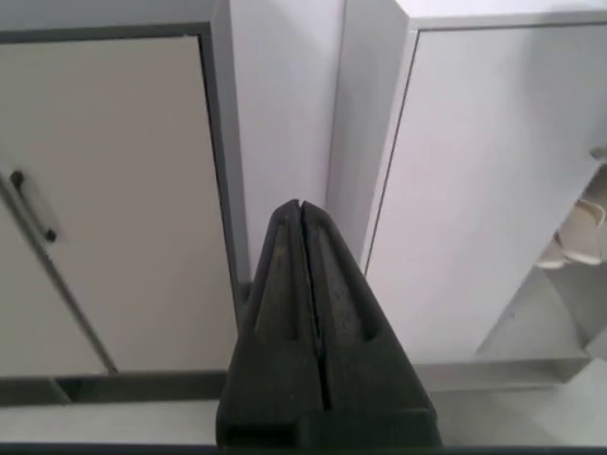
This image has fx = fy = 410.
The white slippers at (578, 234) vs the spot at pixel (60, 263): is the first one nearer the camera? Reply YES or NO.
NO.
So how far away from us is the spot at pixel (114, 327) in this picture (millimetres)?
Around 646 millimetres.
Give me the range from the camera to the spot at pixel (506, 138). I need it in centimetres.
Around 44.9 centimetres.
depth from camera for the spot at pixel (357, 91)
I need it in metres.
Around 0.551 metres.
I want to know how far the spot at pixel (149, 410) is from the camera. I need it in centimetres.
Around 87.3 centimetres.
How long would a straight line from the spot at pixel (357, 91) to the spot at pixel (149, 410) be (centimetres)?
Around 76.9 centimetres.
